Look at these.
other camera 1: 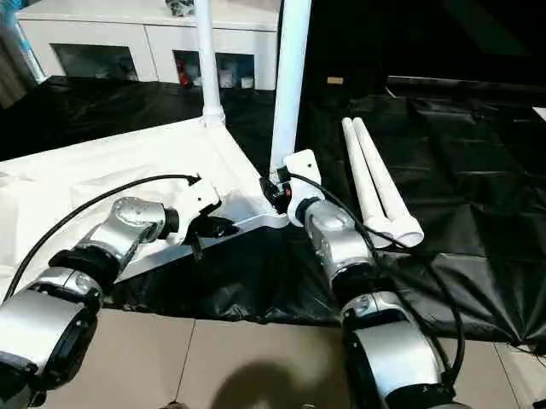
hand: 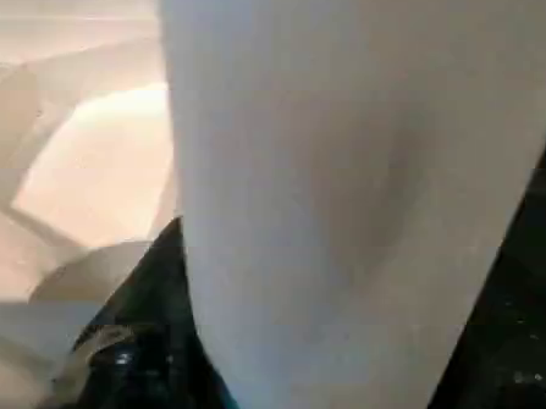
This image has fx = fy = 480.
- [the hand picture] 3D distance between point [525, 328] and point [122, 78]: 287 mm
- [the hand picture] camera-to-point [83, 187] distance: 229 mm
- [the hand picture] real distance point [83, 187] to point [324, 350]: 195 mm
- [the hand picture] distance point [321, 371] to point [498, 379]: 25 mm
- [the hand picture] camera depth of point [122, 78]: 305 mm
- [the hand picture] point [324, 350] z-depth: 62 mm
